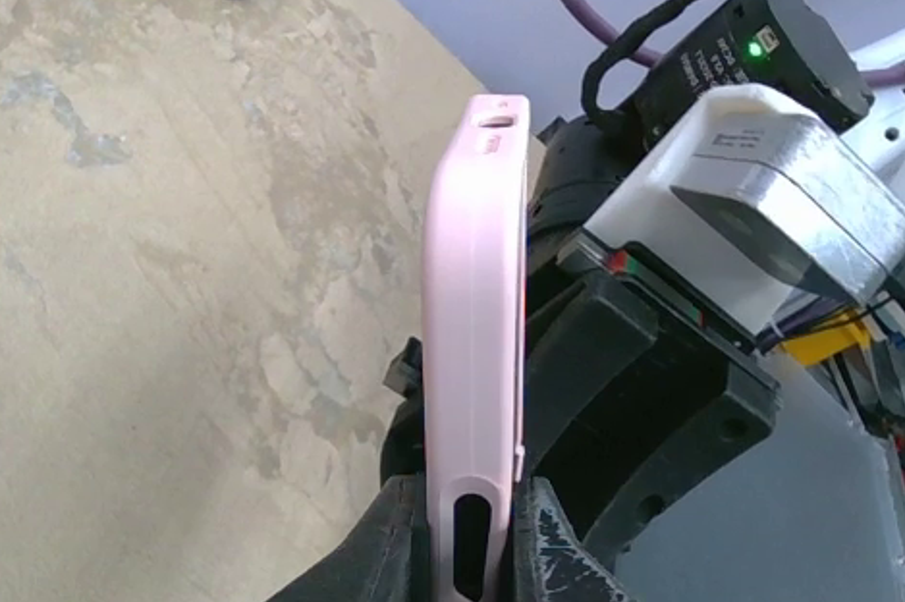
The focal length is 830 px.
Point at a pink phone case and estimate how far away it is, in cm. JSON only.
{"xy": [475, 199], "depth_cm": 10.4}
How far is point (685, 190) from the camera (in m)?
0.202
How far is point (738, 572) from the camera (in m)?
0.613
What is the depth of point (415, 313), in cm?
50.1
